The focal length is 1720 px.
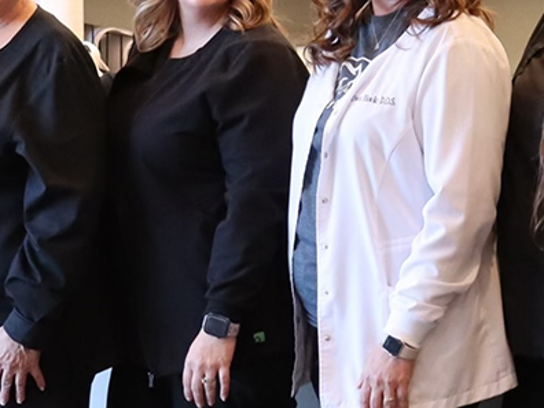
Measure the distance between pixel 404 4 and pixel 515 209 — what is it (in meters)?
0.34

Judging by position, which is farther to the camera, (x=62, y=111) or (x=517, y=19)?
(x=517, y=19)

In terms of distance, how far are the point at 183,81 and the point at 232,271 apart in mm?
318

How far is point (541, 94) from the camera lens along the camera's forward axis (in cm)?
246

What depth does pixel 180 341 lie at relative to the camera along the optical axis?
2.75 metres

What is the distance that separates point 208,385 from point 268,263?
21 centimetres

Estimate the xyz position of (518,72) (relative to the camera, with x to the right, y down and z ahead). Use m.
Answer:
(0.37, -0.20, 2.58)

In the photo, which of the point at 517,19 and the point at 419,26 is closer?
the point at 419,26

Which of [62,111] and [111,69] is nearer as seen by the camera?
[62,111]

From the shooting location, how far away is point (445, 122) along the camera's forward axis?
7.84ft

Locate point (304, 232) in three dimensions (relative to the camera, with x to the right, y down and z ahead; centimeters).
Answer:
(5, 4, 257)

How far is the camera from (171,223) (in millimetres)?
2746

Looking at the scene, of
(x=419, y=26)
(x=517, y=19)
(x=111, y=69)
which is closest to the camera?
(x=419, y=26)

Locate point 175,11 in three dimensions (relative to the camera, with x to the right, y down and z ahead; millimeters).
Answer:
(-156, -313, 2840)

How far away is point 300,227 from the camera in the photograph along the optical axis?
2.58 metres

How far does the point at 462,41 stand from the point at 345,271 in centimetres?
37

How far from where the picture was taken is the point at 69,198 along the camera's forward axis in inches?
105

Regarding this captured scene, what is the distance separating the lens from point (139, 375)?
2859 millimetres

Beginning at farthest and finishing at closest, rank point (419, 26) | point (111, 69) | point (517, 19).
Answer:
point (517, 19) > point (111, 69) > point (419, 26)

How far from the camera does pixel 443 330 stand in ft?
8.00

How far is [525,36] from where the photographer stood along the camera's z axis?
570cm

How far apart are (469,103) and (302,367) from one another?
512 millimetres

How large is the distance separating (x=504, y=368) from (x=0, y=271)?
81 centimetres
